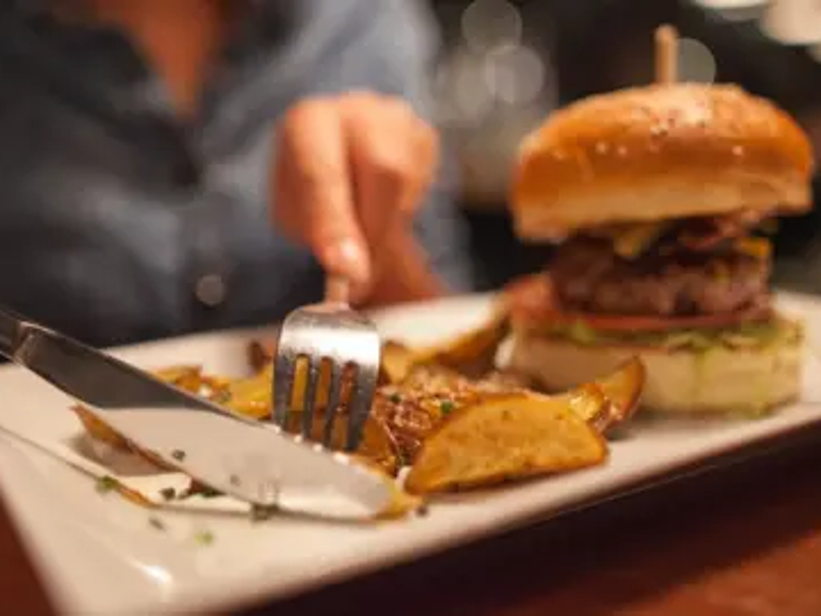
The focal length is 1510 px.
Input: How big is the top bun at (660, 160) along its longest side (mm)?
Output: 110 millimetres
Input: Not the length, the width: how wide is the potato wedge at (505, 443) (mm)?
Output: 24 millimetres
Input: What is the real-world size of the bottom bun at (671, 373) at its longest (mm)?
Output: 104 millimetres
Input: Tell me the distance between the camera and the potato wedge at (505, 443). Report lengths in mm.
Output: 440 millimetres
